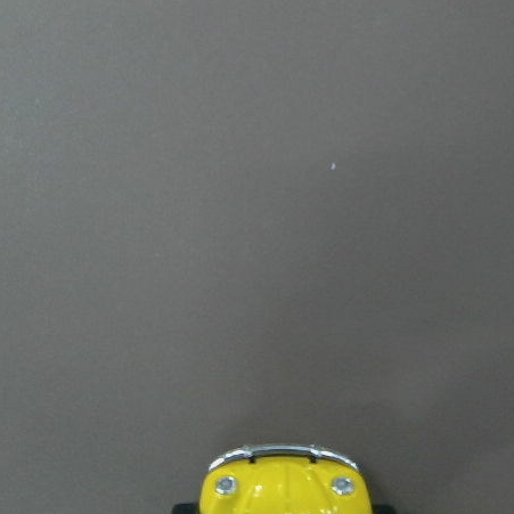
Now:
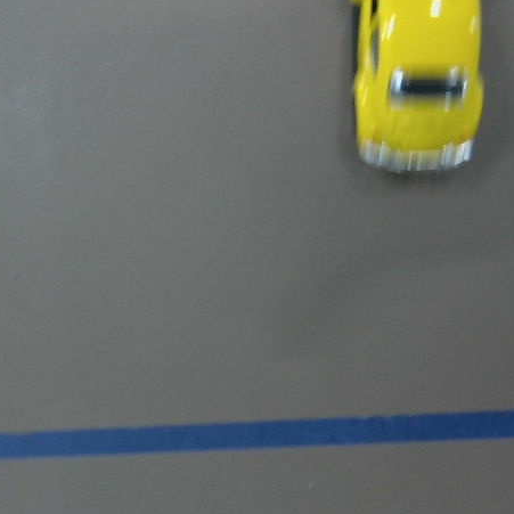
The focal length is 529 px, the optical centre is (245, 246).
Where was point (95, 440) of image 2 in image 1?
out of view
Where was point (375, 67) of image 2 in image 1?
moved
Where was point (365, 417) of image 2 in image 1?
out of view
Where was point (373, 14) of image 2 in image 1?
moved
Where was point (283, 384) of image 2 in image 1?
out of view
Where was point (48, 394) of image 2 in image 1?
out of view
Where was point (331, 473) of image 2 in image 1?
out of view
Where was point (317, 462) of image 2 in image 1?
out of view
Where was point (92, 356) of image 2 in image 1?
out of view
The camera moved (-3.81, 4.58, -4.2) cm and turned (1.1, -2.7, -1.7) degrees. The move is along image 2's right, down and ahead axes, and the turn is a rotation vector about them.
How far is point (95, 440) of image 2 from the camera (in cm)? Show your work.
Match in image 1: out of view, so can't triangulate
Depth by eye ≈ 20.6 cm
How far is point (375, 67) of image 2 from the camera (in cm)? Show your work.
Match in image 1: it moved, so can't triangulate
Depth by eye ≈ 19.7 cm
